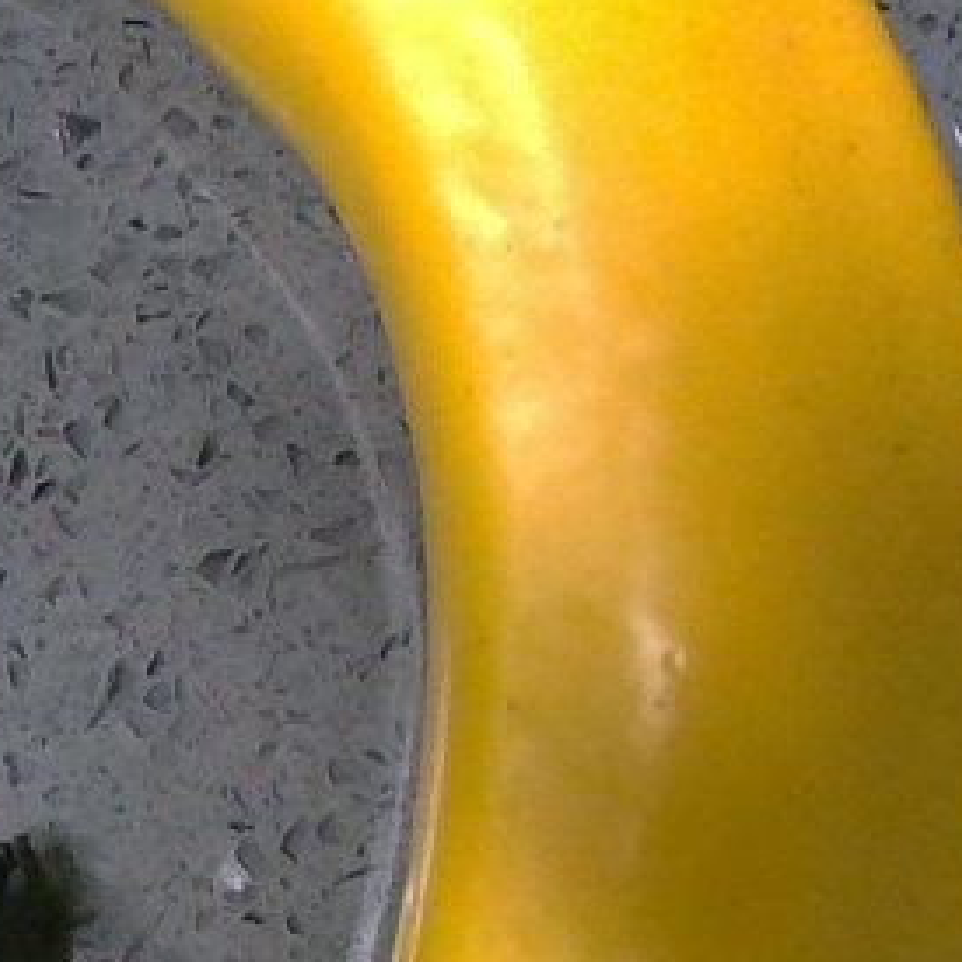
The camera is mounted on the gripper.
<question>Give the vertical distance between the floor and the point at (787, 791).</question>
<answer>0.038 meters</answer>
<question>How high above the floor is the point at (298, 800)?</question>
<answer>0.000 meters</answer>
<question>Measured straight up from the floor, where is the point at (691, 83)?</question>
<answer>0.037 meters</answer>
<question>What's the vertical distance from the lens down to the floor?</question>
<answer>0.113 meters</answer>
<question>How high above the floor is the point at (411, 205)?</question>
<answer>0.031 meters</answer>
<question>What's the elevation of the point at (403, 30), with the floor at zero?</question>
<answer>0.033 meters</answer>
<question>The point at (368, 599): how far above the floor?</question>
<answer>0.000 meters</answer>
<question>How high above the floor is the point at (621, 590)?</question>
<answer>0.037 meters</answer>
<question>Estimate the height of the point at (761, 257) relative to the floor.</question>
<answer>0.037 meters</answer>
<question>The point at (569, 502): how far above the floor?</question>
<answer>0.036 meters</answer>
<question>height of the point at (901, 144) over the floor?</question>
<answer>0.034 meters</answer>
